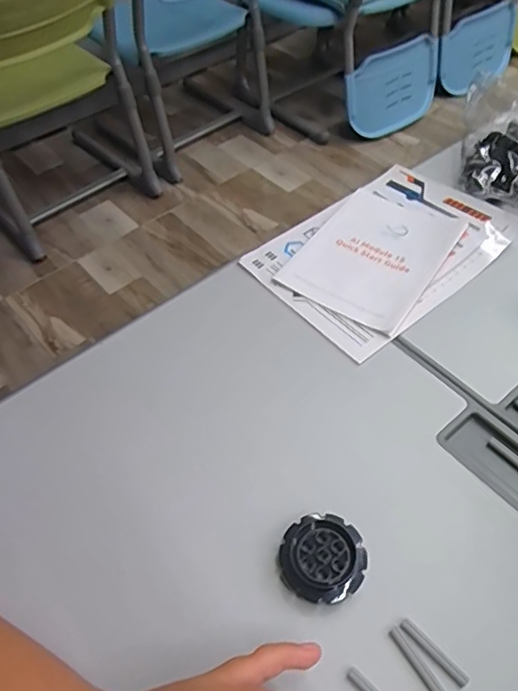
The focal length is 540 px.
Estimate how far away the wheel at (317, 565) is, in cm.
31.0
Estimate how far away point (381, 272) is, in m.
0.460
